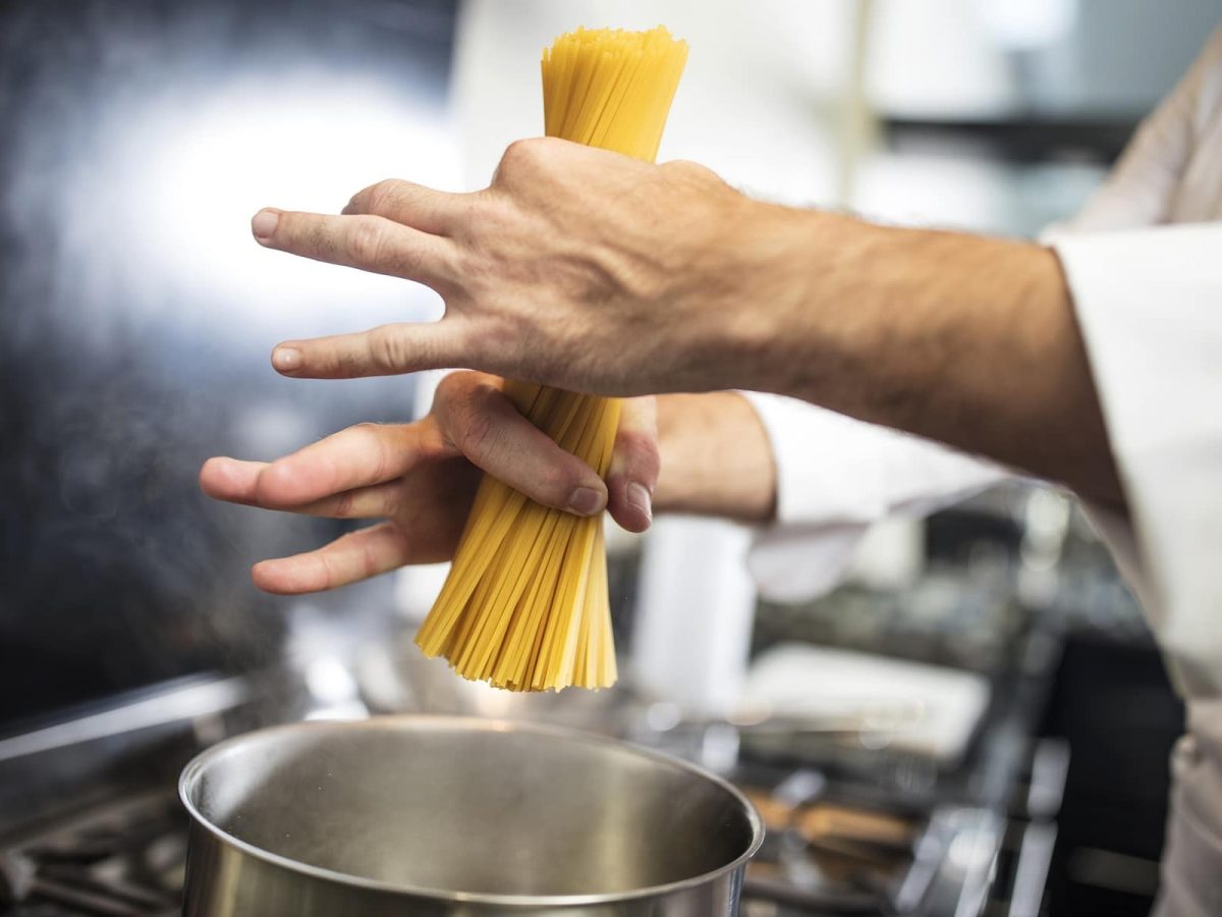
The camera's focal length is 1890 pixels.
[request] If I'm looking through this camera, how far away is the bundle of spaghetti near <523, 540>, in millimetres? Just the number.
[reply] 755
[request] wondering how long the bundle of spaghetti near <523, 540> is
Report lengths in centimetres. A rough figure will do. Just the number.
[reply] 26
